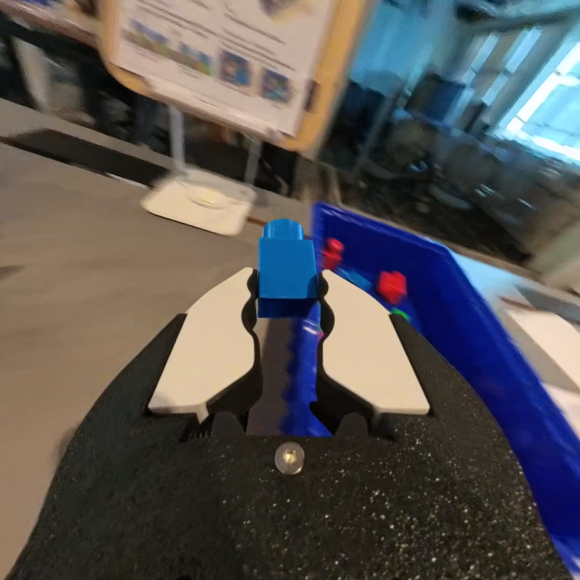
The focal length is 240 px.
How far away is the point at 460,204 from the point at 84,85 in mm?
3547

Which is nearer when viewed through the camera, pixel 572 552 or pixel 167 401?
pixel 167 401

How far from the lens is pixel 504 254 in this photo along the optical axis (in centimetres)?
325.3

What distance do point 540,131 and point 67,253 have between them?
600.2 centimetres

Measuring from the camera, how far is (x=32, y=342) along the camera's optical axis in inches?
9.18

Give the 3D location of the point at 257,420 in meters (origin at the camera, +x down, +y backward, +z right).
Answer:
(0.133, -0.248, -0.033)

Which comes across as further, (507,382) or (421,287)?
(421,287)

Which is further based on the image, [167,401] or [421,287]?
[421,287]

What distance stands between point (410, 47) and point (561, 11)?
9.618 ft

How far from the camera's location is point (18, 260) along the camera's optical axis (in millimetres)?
285

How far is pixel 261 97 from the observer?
38.3 cm

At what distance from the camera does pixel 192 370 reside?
0.07 meters

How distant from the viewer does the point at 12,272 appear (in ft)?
0.90

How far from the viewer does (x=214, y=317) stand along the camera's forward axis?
9.1 centimetres

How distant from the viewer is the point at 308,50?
0.36m

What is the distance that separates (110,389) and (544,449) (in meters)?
0.36

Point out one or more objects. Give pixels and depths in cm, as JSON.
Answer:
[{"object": "blue bin", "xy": [455, 314], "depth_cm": 38.0}, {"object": "blue one-stud block", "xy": [285, 270], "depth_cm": 13.0}]

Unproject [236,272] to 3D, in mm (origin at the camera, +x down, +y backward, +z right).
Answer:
(-28, -387, -86)
